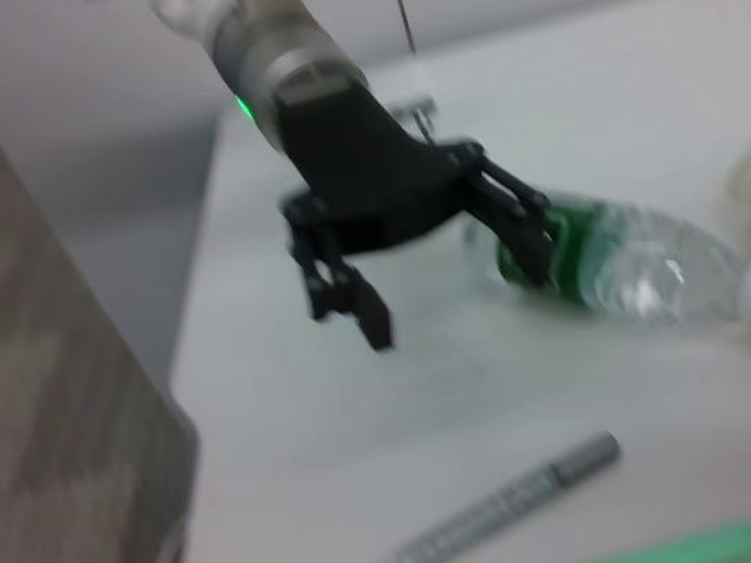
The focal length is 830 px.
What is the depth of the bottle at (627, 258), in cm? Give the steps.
Actual span ≈ 6.0 cm
Edges: (613, 316), (641, 207)
Span in pixels = sqrt((641 - 613)^2 + (316 - 207)^2) = 113 px
Depth = focal length * actual span / span in pixels = 830 * 6.0 / 113 = 44.1 cm
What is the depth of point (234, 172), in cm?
69.9
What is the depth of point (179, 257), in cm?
94.1
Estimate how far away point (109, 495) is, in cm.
124.5
